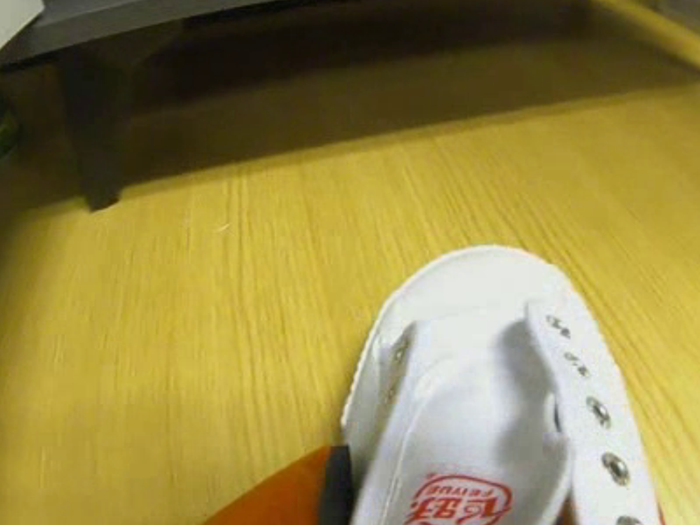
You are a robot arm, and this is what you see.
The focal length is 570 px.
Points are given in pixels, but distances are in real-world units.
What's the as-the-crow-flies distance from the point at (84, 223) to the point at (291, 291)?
The distance is about 5.5 inches.
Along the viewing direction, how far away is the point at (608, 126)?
Roughly 12.4 inches.
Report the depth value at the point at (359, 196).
The camera is 11.4 inches from the point at (359, 196).
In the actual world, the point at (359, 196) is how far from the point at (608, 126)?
Roughly 6.6 inches in a straight line.
